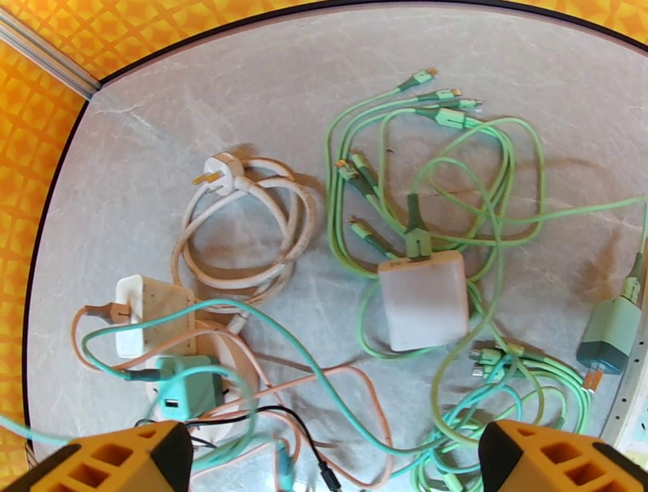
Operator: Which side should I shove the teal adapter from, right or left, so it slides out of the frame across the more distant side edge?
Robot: left
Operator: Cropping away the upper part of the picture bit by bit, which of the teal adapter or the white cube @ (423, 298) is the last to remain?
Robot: the teal adapter
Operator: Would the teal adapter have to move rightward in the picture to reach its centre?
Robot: yes
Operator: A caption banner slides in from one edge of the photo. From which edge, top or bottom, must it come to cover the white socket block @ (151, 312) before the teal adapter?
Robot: top
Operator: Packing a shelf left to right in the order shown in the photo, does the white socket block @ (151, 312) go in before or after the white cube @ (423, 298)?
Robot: before
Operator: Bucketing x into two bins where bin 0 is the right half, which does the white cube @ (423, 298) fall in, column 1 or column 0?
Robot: column 0
